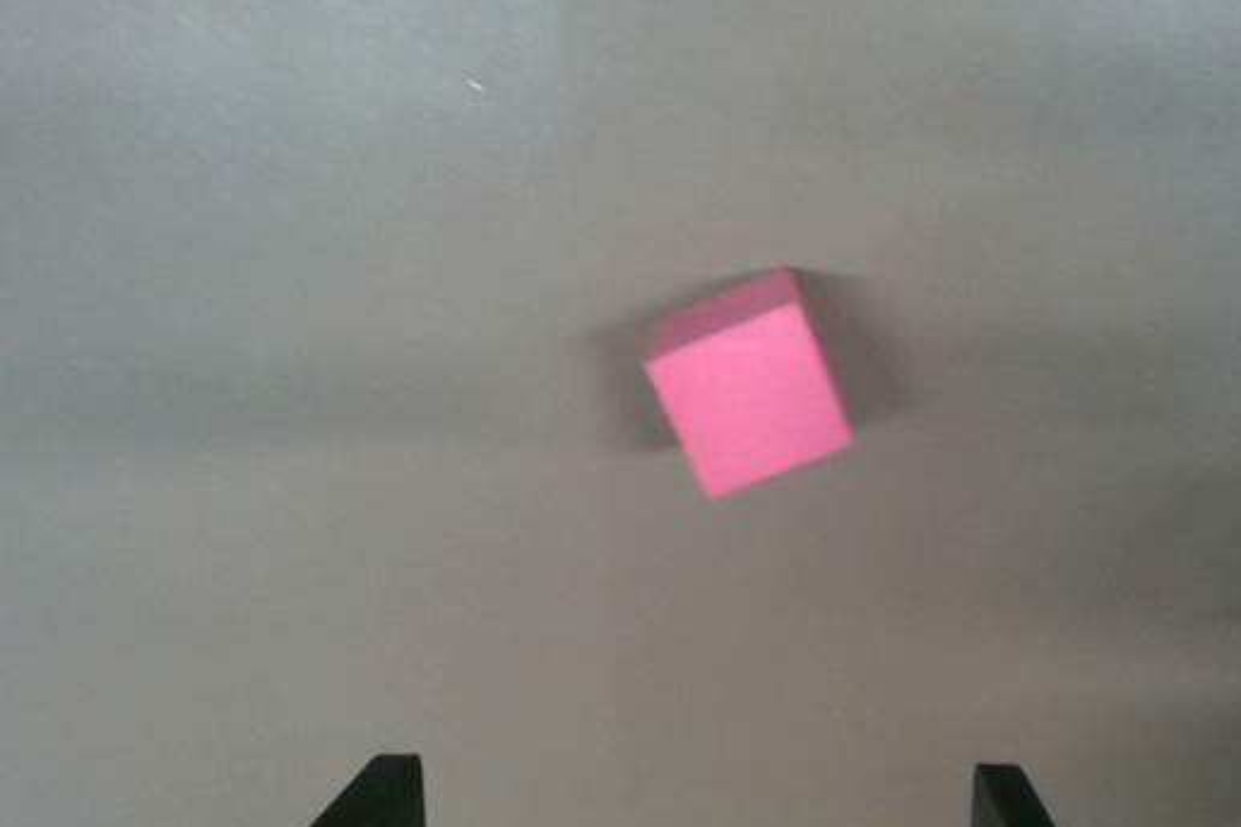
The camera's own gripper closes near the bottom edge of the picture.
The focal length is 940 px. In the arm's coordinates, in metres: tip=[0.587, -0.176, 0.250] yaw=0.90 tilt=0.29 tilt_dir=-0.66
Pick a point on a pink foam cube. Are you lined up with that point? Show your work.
Pink foam cube: pixel (751, 383)
Going straight down, the gripper lands at: (726, 434)
Error right in the picture ≈ 0.009 m
Error up in the picture ≈ 0.020 m
Picture right, in the arm's axes = (cos(yaw), sin(yaw)) = (cos(0.90), sin(0.90)) = (0.622, 0.783)
Picture up, in the arm's axes = (-sin(yaw), cos(yaw)) = (-0.783, 0.622)
Move = error right · picture right + error up · picture up = 0.009 · (0.622, 0.783) + 0.020 · (-0.783, 0.622) = (-0.010, 0.019) m
Target = tip + move = (0.587, -0.176) + (-0.010, 0.019) = (0.577, -0.157) m
Length of the move = √((-0.010)² + 0.019²) = 0.021 m
Lined up (within 0.02 m)? 0.021 ≥ 0.02, so no
